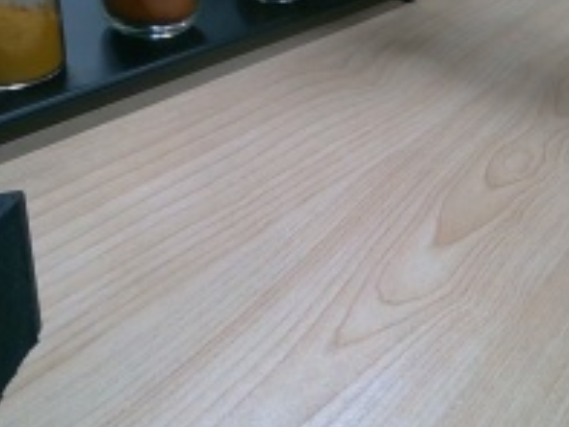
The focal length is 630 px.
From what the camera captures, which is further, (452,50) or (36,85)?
(452,50)

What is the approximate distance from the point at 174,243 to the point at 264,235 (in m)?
0.039

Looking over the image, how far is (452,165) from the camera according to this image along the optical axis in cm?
33.7

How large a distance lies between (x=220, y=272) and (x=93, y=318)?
0.052 metres

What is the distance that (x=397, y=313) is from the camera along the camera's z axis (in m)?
0.246

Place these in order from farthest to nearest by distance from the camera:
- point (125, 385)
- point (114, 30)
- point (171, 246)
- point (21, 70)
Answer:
point (114, 30)
point (21, 70)
point (171, 246)
point (125, 385)

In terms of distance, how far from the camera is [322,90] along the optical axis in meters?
0.390

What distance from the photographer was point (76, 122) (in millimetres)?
328

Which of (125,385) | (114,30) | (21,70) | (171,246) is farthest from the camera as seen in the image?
(114,30)

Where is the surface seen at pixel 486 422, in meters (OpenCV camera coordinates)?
(0.066, 0.069, 0.212)

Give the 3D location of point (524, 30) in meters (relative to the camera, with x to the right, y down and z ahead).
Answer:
(0.196, -0.150, 0.508)

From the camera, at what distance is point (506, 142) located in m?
0.364

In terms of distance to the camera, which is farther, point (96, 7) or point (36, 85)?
point (96, 7)

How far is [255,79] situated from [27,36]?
0.139 meters

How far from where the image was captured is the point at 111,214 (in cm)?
27.2

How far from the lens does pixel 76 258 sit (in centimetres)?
24.8

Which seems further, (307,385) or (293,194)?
(293,194)

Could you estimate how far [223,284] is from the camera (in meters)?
0.248

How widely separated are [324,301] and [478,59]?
282mm

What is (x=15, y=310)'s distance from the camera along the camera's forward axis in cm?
8.7

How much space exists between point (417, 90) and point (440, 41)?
89mm

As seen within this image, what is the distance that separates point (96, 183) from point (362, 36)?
0.257m

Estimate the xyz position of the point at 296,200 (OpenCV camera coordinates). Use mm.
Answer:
(5, -6, 297)
